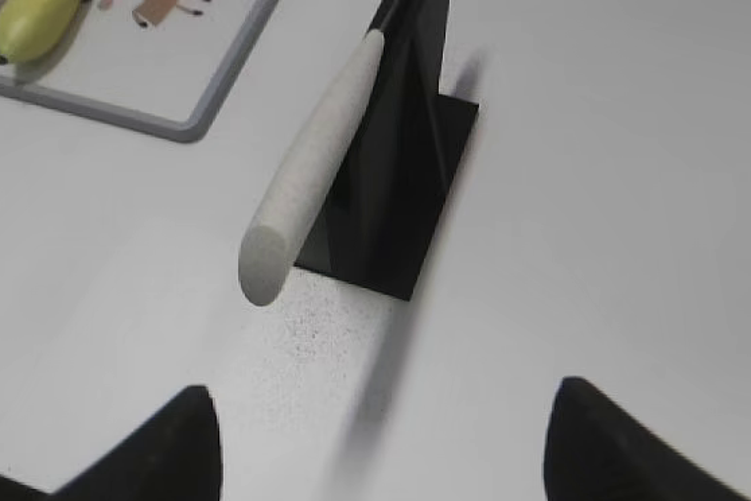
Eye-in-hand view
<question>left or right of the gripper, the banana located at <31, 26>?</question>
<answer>Left.</answer>
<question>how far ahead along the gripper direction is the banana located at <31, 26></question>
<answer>36.9 cm.</answer>
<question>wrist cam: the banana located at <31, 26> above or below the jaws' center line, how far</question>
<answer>5.6 cm up.</answer>
